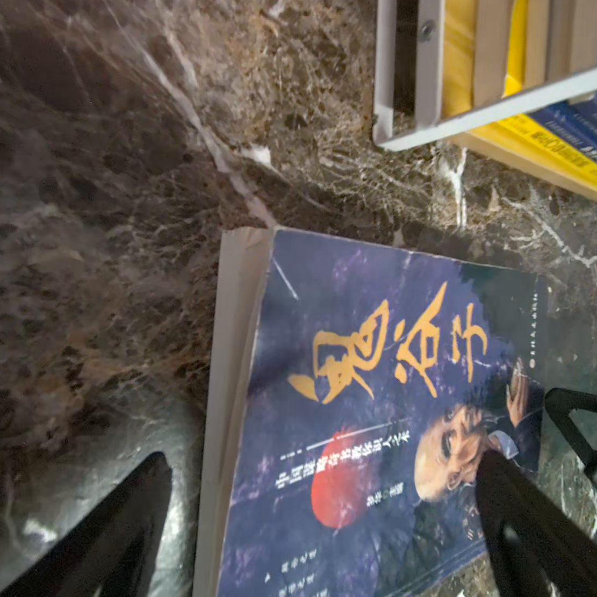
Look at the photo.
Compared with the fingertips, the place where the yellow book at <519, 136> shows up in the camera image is higher.
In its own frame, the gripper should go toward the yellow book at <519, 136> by 3.8 inches right and 2.4 inches up.
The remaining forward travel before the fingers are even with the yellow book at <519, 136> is 4.5 inches.
